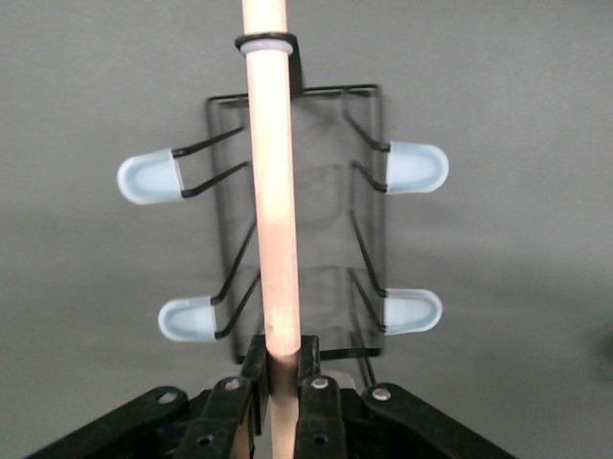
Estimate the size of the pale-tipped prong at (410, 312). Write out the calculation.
Physical size ≈ 2.6 cm
Endpoints: (384, 312), (442, 312)
Apparent size = 442 − 384 = 58 px
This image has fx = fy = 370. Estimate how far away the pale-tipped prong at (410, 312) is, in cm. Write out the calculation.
Depth = focal length × physical size ÷ apparent size = 370 × 2.6 ÷ 58 = 16.6 cm
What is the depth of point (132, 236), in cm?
31.8
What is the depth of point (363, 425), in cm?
10.7
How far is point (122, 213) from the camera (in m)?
0.315
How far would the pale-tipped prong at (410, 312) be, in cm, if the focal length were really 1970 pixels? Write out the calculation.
Depth = focal length × physical size ÷ apparent size = 1970 × 2.6 ÷ 58 = 88.3 cm
